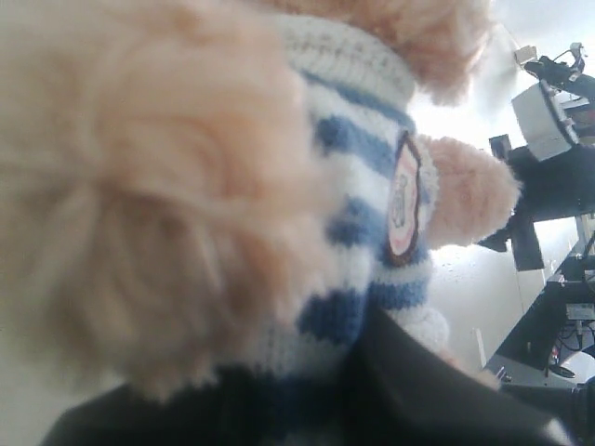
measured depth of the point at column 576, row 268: 120.2 cm
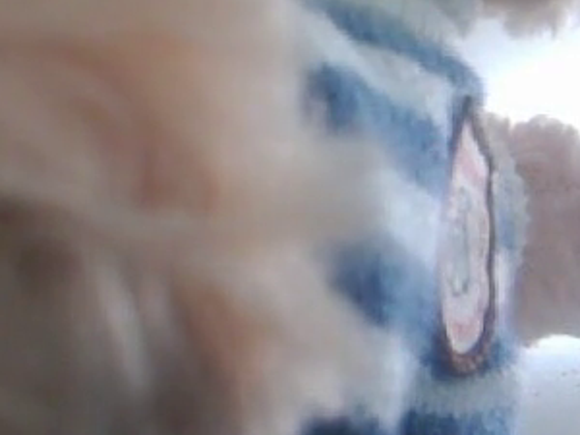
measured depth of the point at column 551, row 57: 68.9 cm
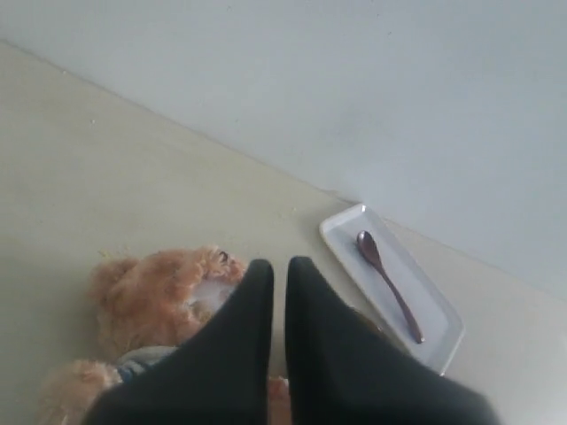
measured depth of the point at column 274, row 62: 57.5 cm
